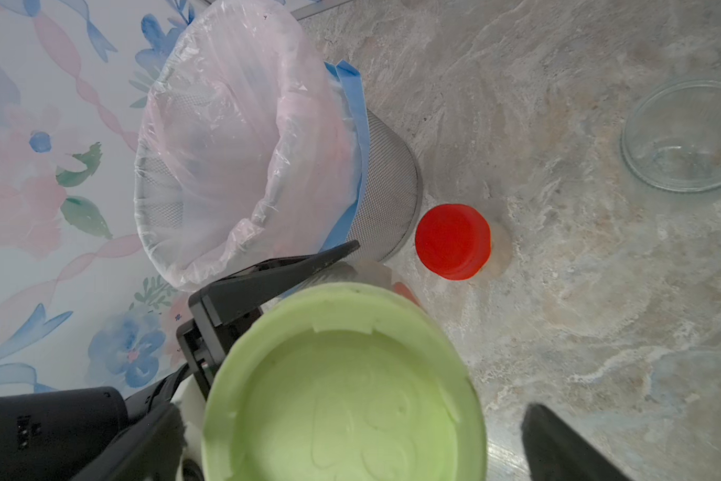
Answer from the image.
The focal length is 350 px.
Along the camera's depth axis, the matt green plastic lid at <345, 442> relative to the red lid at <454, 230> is closer.
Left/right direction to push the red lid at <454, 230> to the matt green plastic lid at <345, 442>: left.
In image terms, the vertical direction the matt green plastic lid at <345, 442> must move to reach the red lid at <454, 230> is up.
